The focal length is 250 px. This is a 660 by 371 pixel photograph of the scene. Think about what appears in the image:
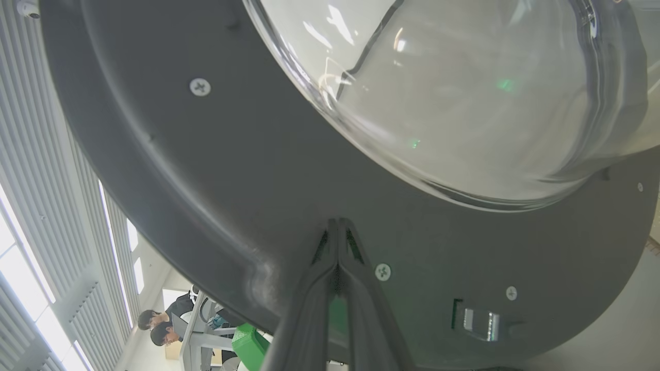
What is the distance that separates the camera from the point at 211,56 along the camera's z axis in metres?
0.091

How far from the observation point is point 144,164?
0.266 feet

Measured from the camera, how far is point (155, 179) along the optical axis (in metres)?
0.082
